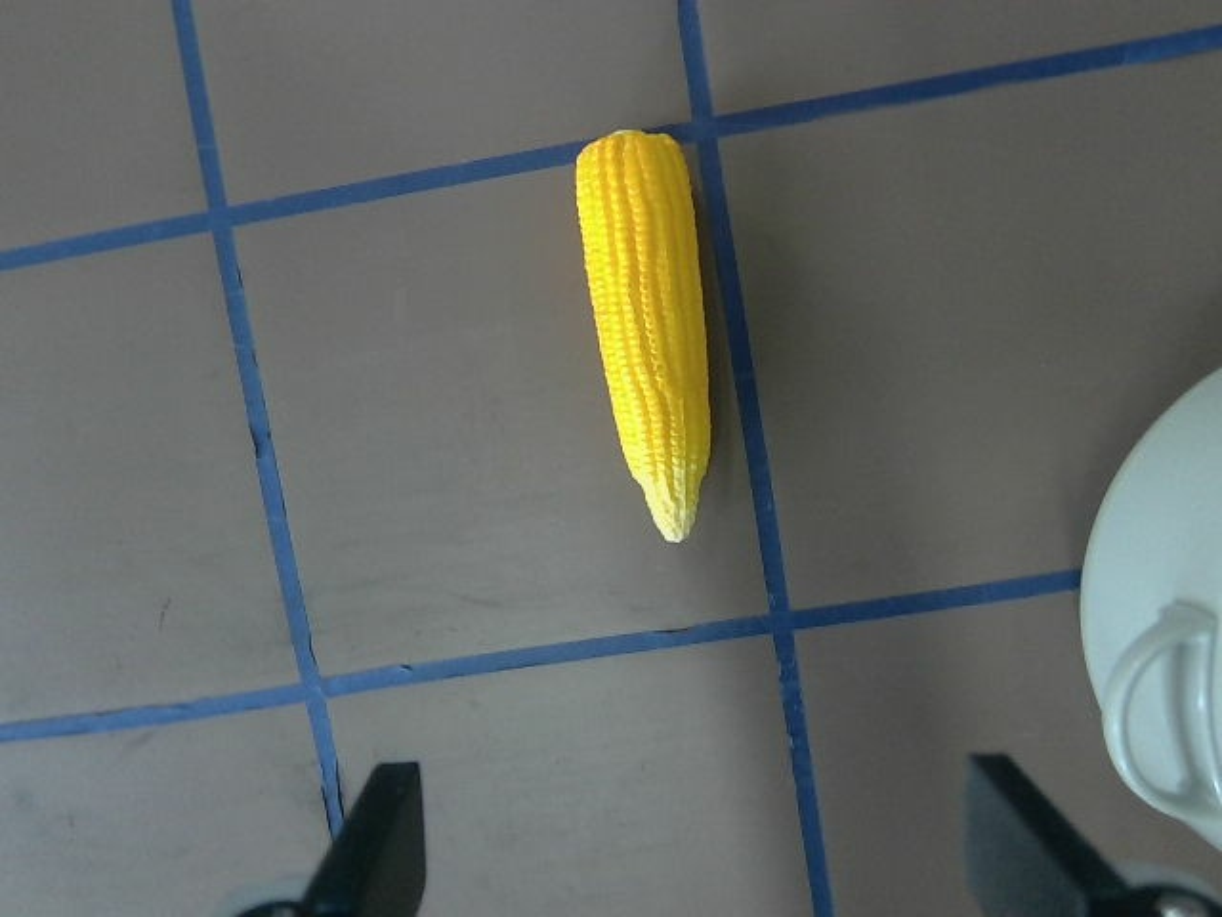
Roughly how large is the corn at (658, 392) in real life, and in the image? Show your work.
Actual size ≈ 18.2 cm
Edges: (625, 133), (678, 540)
Apparent size = √((678 - 625)² + (540 - 133)²) = 410 px
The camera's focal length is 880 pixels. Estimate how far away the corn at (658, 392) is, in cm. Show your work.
Distance from the camera = focal length × actual size / apparent size = 880 × 18.2 / 410 = 39.1 cm
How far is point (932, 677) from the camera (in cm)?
43.3
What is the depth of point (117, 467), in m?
0.448
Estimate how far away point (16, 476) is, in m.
0.452
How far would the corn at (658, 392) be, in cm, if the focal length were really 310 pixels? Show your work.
Distance from the camera = focal length × actual size / apparent size = 310 × 18.2 / 410 = 13.8 cm
